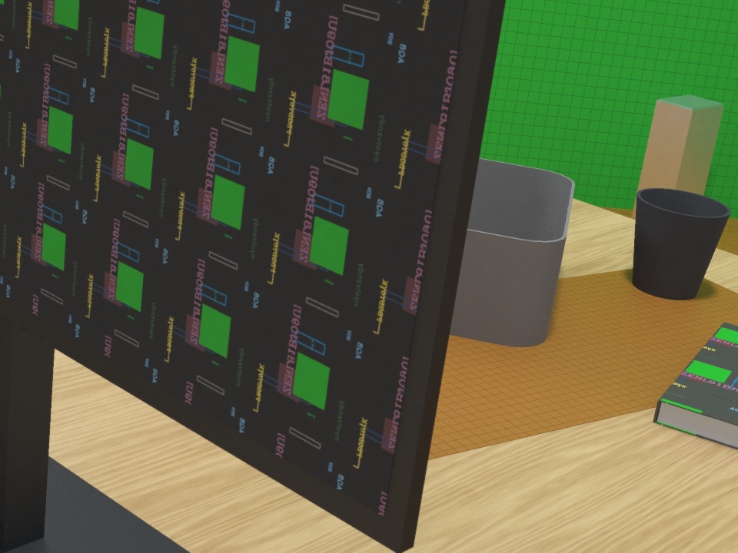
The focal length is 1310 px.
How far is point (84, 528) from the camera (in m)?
0.70
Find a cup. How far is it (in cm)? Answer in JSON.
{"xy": [675, 241], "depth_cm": 117.5}
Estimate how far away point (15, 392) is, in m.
0.64
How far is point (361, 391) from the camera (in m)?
0.46
